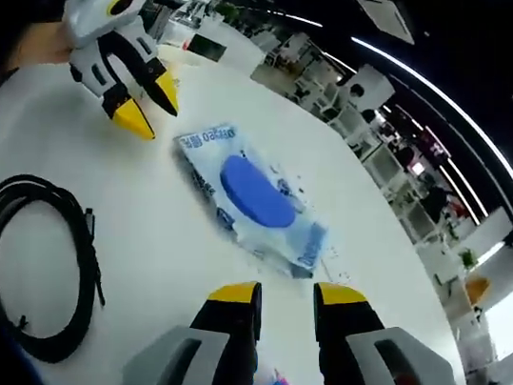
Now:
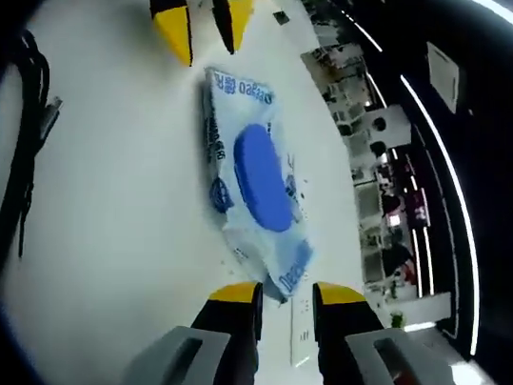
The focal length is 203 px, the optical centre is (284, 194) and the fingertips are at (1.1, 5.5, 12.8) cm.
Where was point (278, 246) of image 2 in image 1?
[288, 237]
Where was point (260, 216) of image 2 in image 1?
[263, 221]
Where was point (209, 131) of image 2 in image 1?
[197, 181]
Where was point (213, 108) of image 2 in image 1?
[191, 163]
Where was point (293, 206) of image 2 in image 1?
[292, 201]
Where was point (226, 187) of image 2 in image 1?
[226, 211]
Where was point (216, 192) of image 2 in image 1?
[221, 217]
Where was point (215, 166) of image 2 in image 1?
[212, 201]
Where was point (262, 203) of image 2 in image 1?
[261, 211]
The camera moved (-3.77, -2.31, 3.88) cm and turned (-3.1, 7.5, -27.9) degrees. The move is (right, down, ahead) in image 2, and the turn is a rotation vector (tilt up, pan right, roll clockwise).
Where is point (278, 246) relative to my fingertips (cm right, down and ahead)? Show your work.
Same point in image 1: (288, 237)
Lens distortion: small
Corrected for the turn = (288, 237) rotated by (3.1, -7.5, 27.9) degrees = (244, 217)
Parallax in x = 244 − 278 = -34 px
Pixels from centre = 244 − 284 = -40 px
Depth = (focal length × move right − pixels from centre × move ahead) / parallax = (203 × (-3.77) − (-40) × 3.88) / (-34) = (-765.31 − (-155.2)) / (-34) = -610.11 / (-34) = 17.9 cm
Right of the camera ≈ -0.6 cm
Down from the camera ≈ 4.8 cm
From the fingertips = (right, down, depth) − fingertips = (-0.6, 4.8, 17.9) − (1.1, 5.5, 12.8) = (-1.7, -0.7, 5.1) cm
Between the fingers? no
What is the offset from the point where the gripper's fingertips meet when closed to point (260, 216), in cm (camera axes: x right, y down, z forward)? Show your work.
Same point in image 1: (263, 221)
Lens distortion: small
Corrected for the turn = (263, 221) rotated by (3.1, -7.5, 27.9) degrees = (229, 191)
Parallax in x = 229 − 260 = -31 px
Pixels from centre = 229 − 284 = -55 px
Depth = (focal length × move right − pixels from centre × move ahead) / parallax = (203 × (-3.77) − (-55) × 3.88) / (-31) = (-765.31 − (-213.4)) / (-31) = -551.91 / (-31) = 17.8 cm
Right of the camera = (x − centre x) × depth / focal length = (260 − 284) × 17.8 / 203 = -2.1 cm
Down from the camera = (y − centre y) × depth / focal length = (216 − 194) × 17.8 / 203 = 1.9 cm
From the fingertips = (right, down, depth) − fingertips = (-2.1, 1.9, 17.8) − (1.1, 5.5, 12.8) = (-3.2, -3.6, 5.0) cm
Between the fingers? no
